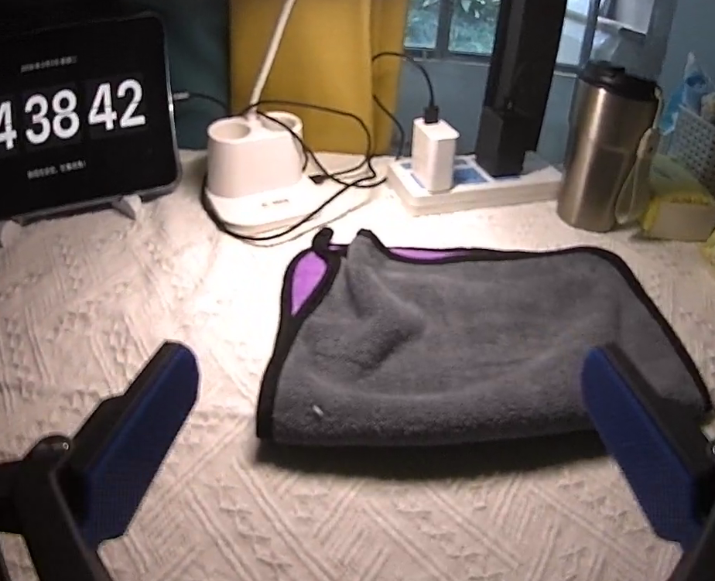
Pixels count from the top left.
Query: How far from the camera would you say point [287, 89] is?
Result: About 41.5 cm
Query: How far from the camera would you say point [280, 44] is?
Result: About 38.0 cm
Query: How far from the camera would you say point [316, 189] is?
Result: About 44.8 cm
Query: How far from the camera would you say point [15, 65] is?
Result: About 32.3 cm
